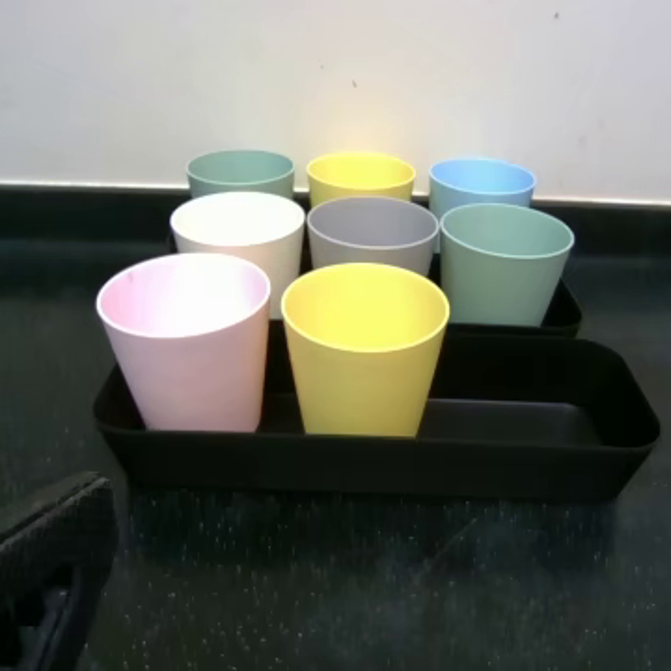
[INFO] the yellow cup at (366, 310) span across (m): 0.06
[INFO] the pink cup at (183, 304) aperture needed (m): 0.07
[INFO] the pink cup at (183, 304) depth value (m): 0.30
